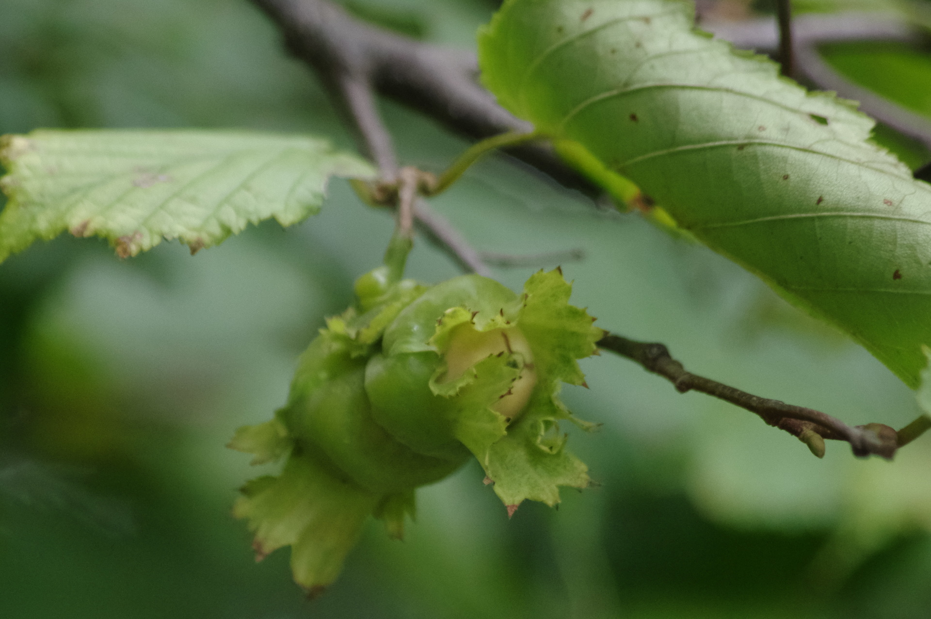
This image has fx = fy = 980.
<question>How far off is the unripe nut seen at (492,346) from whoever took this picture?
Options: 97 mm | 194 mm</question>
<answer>97 mm</answer>
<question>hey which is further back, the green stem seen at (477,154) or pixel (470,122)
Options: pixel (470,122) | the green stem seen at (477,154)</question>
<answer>pixel (470,122)</answer>
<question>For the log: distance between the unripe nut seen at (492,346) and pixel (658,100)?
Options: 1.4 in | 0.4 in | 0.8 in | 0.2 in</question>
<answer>1.4 in</answer>
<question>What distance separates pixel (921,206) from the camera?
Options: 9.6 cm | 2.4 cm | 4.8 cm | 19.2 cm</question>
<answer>9.6 cm</answer>
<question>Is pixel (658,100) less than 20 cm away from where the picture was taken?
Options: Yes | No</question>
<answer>Yes</answer>
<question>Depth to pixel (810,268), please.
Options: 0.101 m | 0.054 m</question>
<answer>0.101 m</answer>
